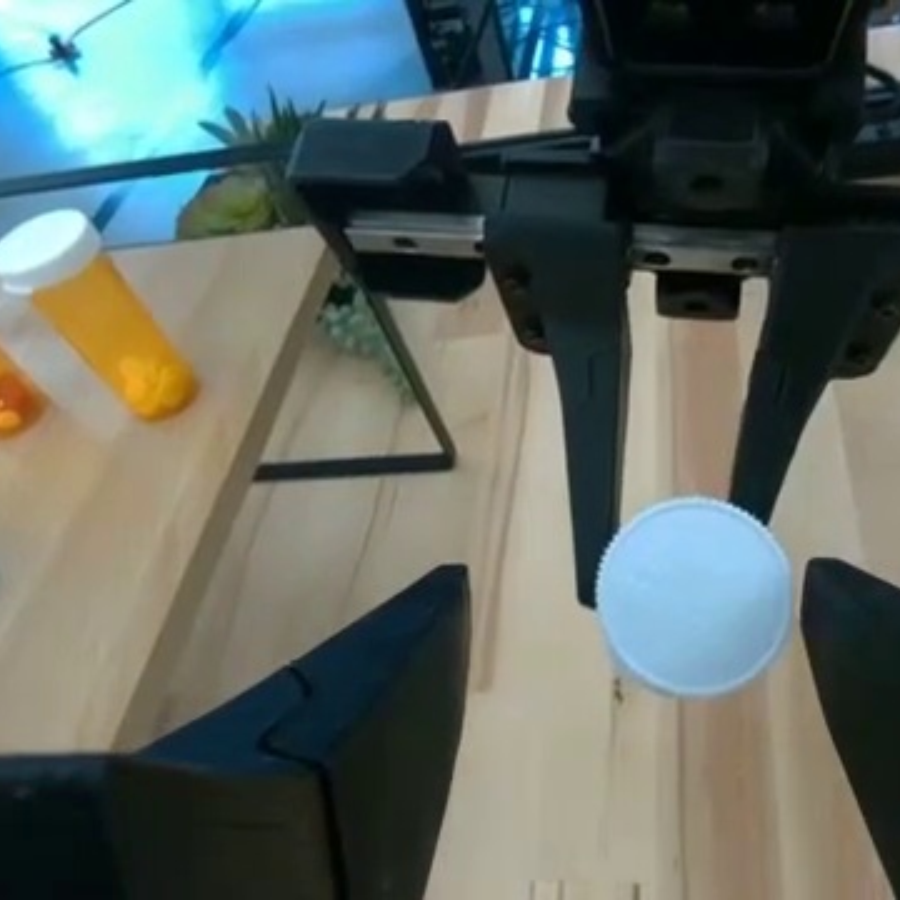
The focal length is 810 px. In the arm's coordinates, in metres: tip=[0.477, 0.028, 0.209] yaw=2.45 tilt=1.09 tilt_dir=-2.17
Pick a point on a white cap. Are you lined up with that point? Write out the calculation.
White cap: pixel (693, 576)
Going straight down, the gripper lands at: (635, 599)
Error right in the picture ≈ 0.008 m
Error up in the picture ≈ 0.001 m
Picture right, in the arm's axes = (cos(yaw), sin(yaw)) = (cos(2.45), sin(2.45)) = (-0.770, 0.638)
Picture up, in the arm's axes = (-sin(yaw), cos(yaw)) = (-0.638, -0.770)
Move = error right · picture right + error up · picture up = 0.008 · (-0.770, 0.638) + 0.001 · (-0.638, -0.770) = (-0.007, 0.004) m
Target = tip + move = (0.477, 0.028) + (-0.007, 0.004) = (0.470, 0.032) m
Length of the move = √((-0.007)² + 0.004²) = 0.008 m
Lined up (within 0.02 m)? 0.008 < 0.02, so yes
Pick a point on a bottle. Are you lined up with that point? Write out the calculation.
Bottle: pixel (48, 261)
Going straight down, the gripper lands at: (635, 599)
Error right in the picture ≈ -0.143 m
Error up in the picture ≈ 0.116 m
Picture right, in the arm's axes = (cos(yaw), sin(yaw)) = (cos(2.45), sin(2.45)) = (-0.770, 0.638)
Picture up, in the arm's axes = (-sin(yaw), cos(yaw)) = (-0.638, -0.770)
Move = error right · picture right + error up · picture up = -0.143 · (-0.770, 0.638) + 0.116 · (-0.638, -0.770) = (0.036, -0.181) m
Target = tip + move = (0.477, 0.028) + (0.036, -0.181) = (0.513, -0.153) m
Length of the move = √(0.036² + (-0.181)²) = 0.185 m
Lined up (within 0.02 m)? 0.185 ≥ 0.02, so no
